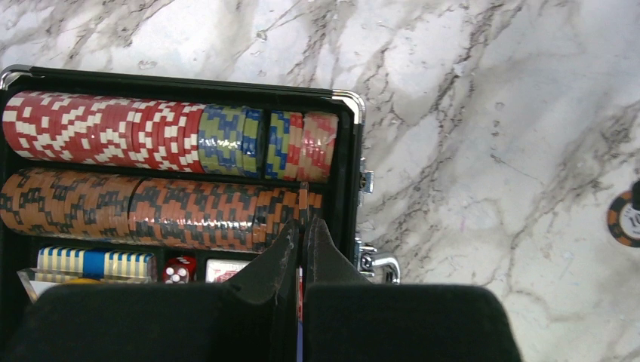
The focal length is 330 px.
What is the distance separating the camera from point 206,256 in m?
0.196

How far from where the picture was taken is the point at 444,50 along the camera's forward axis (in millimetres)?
218

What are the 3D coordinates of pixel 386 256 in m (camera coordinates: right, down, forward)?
(0.040, 0.046, 0.209)

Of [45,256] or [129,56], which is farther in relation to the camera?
[129,56]

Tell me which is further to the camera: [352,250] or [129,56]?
[129,56]

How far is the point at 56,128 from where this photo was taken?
0.170 metres

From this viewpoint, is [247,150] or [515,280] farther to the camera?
[515,280]

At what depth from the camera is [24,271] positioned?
0.186 meters

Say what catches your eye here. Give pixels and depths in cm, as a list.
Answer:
- red die (179,268): 19.4 cm

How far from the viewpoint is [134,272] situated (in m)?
0.192

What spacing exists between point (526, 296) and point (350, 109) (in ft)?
0.587

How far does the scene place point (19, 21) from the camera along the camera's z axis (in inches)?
8.45

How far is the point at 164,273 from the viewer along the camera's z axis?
19.5 cm

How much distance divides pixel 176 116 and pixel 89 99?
5.2cm

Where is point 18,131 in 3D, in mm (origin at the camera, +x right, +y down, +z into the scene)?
(-160, -28, 170)

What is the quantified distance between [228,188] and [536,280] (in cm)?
21.6

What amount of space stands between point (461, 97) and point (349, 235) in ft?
0.401

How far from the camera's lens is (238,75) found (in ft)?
0.713
